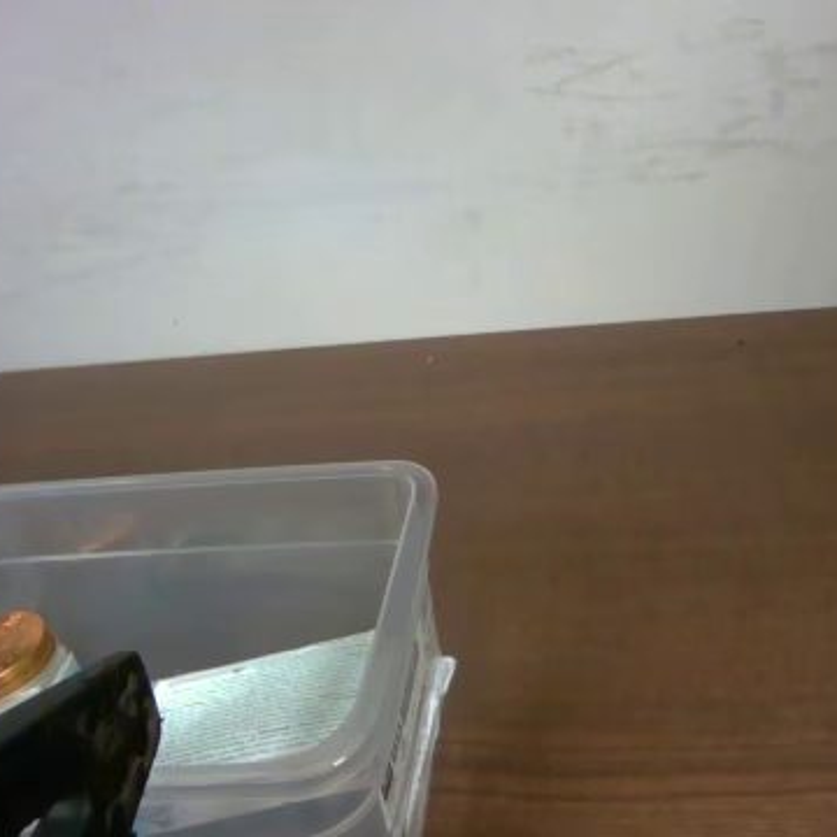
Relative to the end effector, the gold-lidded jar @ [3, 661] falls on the left.
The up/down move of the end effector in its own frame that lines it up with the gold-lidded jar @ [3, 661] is 5 inches down.
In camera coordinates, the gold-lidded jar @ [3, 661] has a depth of 11 inches.
